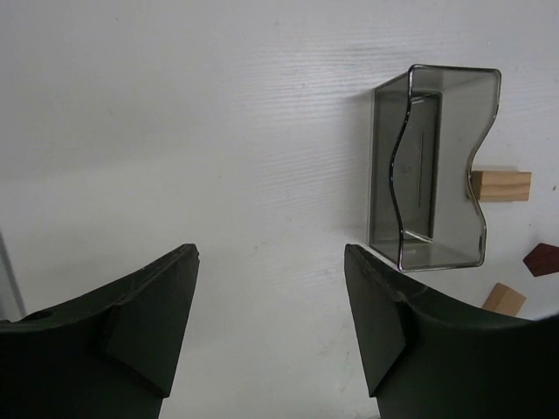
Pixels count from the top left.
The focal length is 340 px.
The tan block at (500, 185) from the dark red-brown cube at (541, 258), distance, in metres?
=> My estimate is 0.105 metres.
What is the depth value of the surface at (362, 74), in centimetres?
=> 30.7 centimetres from the camera.
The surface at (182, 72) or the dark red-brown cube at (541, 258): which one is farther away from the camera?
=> It's the dark red-brown cube at (541, 258).
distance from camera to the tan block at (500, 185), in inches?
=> Looks like 13.3 inches.
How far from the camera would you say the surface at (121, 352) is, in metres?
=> Close to 0.081 metres.
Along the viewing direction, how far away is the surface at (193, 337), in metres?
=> 0.314 metres.
